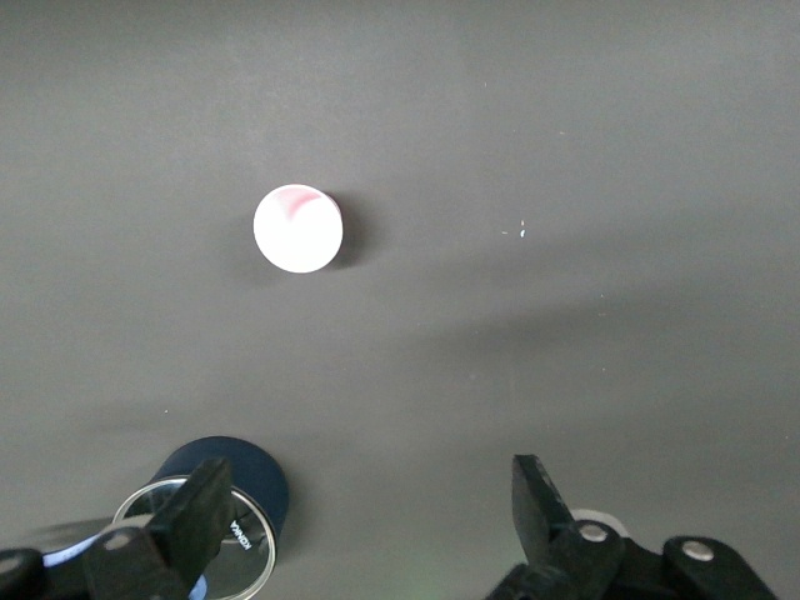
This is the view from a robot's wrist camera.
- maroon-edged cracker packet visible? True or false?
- false
